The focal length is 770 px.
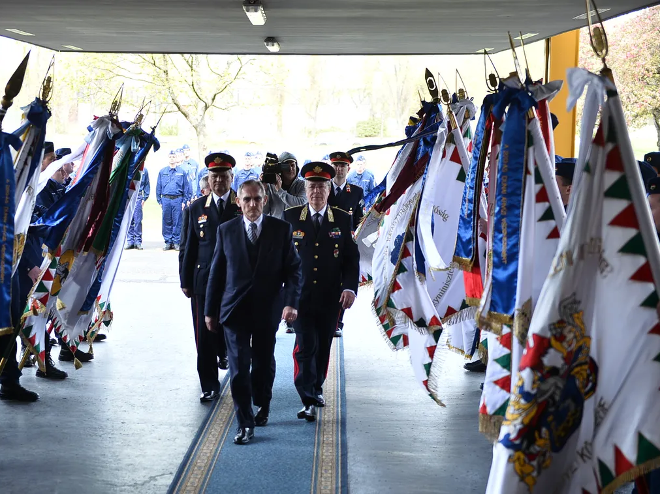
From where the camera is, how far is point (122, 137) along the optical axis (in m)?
5.73

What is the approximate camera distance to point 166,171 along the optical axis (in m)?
15.2

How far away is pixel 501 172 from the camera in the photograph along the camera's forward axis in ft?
11.6

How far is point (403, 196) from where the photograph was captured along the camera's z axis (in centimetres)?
563

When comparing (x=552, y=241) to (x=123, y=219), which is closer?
(x=552, y=241)

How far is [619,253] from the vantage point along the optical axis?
283cm

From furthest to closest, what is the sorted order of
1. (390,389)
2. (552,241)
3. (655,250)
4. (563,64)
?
(563,64) > (390,389) > (552,241) > (655,250)

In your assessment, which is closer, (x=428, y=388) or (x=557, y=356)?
(x=557, y=356)

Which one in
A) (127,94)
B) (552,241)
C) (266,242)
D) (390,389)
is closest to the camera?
(552,241)

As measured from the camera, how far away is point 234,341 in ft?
16.4

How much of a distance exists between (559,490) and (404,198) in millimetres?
3019

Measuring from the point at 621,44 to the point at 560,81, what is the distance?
709 centimetres

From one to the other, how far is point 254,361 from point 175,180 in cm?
1039

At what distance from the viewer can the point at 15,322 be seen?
553 cm

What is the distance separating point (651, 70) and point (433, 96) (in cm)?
539

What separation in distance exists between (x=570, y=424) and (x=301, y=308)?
289cm

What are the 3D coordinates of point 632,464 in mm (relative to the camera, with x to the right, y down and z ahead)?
(1020, 738, 2662)

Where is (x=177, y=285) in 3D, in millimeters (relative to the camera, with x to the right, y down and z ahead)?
(-2204, 551, 11004)

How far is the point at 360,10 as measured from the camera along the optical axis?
6501 mm

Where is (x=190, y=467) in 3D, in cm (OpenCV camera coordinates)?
(-83, 131, 452)

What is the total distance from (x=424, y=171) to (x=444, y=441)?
73.7 inches

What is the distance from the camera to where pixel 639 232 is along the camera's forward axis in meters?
2.81

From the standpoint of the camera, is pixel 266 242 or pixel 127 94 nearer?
pixel 266 242
